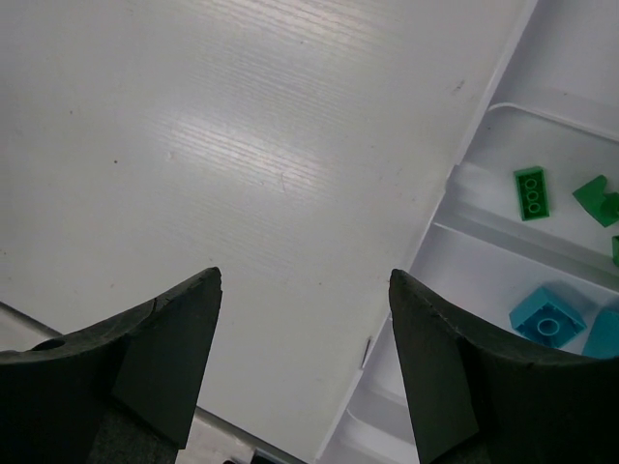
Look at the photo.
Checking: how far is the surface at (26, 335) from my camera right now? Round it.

48 cm

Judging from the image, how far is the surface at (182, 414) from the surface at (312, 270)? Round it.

22 cm

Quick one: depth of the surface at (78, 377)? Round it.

6 cm

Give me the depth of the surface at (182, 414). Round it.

11 cm

